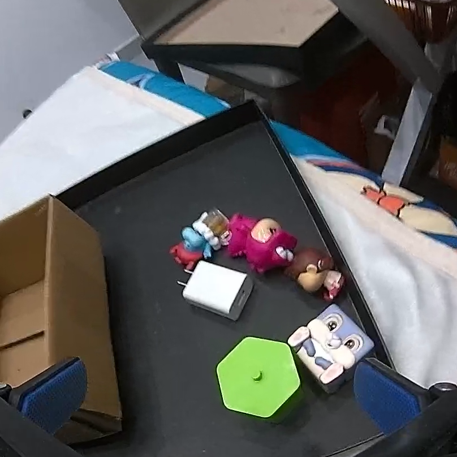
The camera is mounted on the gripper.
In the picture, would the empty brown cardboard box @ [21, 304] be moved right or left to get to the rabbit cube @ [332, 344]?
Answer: right
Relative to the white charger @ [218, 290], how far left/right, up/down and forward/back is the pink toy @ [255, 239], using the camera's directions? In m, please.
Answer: right: 0.03, then up: 0.04, then back: 0.00
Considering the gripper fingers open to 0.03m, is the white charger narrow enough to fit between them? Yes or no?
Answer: No
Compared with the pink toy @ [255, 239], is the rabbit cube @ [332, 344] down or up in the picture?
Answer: down
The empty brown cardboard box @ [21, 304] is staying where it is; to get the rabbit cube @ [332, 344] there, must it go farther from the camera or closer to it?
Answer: farther
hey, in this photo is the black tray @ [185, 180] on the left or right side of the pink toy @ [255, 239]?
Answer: left
